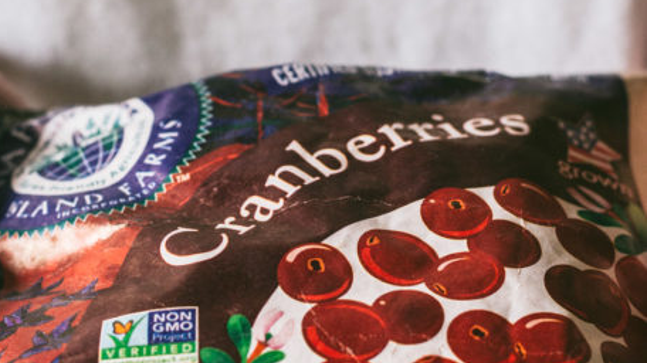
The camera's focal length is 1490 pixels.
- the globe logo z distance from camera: 369 millimeters
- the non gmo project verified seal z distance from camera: 315 millimeters
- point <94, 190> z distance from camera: 356 millimeters
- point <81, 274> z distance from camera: 336 millimeters
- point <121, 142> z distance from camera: 367 millimeters
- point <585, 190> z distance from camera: 337 millimeters
